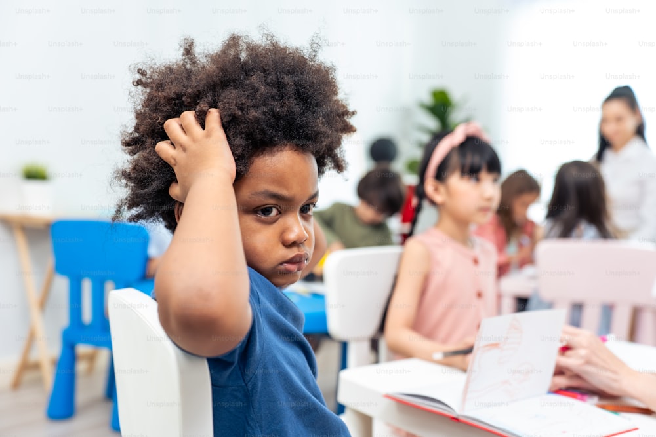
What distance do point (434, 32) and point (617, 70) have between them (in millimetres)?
1811

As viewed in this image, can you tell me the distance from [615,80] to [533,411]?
462cm

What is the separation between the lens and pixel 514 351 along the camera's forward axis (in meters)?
0.83

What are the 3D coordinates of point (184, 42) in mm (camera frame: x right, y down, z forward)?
(-189, -232, 788)

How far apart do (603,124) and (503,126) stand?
250 centimetres

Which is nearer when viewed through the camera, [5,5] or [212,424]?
[212,424]

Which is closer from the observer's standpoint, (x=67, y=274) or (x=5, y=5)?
(x=67, y=274)

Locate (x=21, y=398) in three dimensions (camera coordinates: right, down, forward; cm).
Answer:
(-141, 83, 275)

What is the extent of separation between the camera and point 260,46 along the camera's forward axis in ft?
2.51

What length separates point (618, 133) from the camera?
3186 mm

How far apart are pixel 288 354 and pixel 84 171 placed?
116 inches

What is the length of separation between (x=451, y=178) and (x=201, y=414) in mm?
1204

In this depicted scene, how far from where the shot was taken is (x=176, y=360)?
1.76ft

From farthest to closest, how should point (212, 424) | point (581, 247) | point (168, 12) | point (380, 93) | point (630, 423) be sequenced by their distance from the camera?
point (380, 93) > point (168, 12) > point (581, 247) > point (630, 423) > point (212, 424)

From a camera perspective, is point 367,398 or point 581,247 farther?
point 581,247

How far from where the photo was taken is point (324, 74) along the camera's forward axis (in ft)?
2.64

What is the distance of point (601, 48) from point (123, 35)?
12.3ft

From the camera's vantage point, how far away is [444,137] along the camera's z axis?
169 centimetres

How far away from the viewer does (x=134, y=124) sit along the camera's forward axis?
779mm

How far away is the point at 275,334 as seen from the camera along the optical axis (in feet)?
2.20

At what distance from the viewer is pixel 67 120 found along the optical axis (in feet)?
10.5

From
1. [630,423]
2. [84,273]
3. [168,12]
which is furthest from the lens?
[168,12]

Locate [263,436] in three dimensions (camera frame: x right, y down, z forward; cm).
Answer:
(-7, 23, 62)
